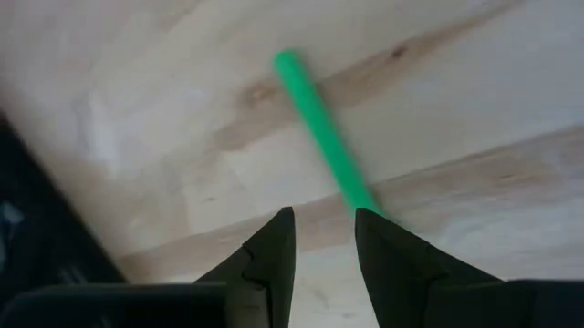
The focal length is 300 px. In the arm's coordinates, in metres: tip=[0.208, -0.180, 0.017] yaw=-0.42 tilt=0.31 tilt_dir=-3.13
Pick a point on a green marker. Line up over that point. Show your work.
Green marker: at (319, 128)
Spot straight below the gripper: (333, 183)
Error right in the picture ≈ -0.007 m
Error up in the picture ≈ 0.025 m
Picture right, in the arm's axes = (cos(yaw), sin(yaw)) = (cos(-0.42), sin(-0.42)) = (0.913, -0.408)
Picture up, in the arm's axes = (-sin(yaw), cos(yaw)) = (0.408, 0.913)
Move = error right · picture right + error up · picture up = -0.007 · (0.913, -0.408) + 0.025 · (0.408, 0.913) = (0.004, 0.026) m
New position = tip + move = (0.208, -0.180) + (0.004, 0.026) = (0.212, -0.154) m
Distance to move = √(0.004² + 0.026²) = 0.026 m
Lined up before the move (within 0.02 m)? 0.026 ≥ 0.02, so no
